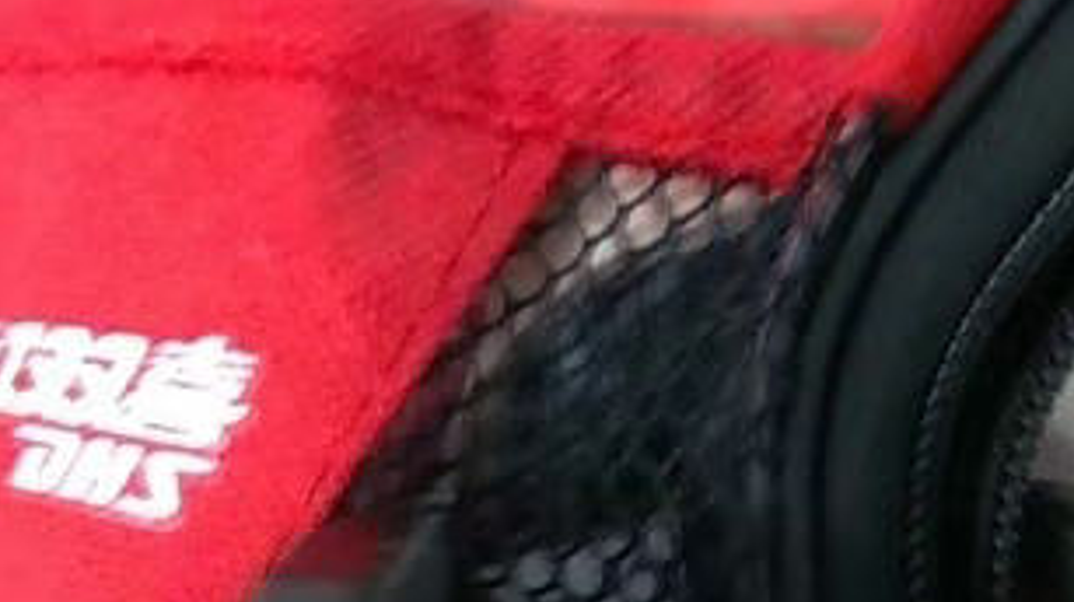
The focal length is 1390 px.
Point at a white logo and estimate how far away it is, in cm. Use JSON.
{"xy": [124, 418], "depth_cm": 10.2}
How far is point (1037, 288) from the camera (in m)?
0.079
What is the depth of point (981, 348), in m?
0.079
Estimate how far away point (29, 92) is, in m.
0.116
